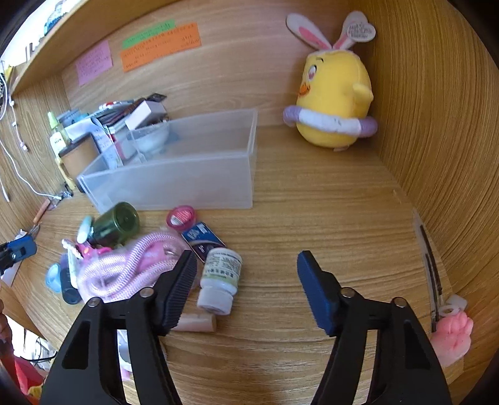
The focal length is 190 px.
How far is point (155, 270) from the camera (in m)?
0.141
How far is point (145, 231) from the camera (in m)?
0.215
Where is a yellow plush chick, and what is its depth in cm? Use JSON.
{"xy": [334, 103], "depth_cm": 22.0}
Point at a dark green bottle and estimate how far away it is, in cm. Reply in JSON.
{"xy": [117, 223], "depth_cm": 17.0}
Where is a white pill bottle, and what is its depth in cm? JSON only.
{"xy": [220, 280], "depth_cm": 13.3}
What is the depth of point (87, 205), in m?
0.284
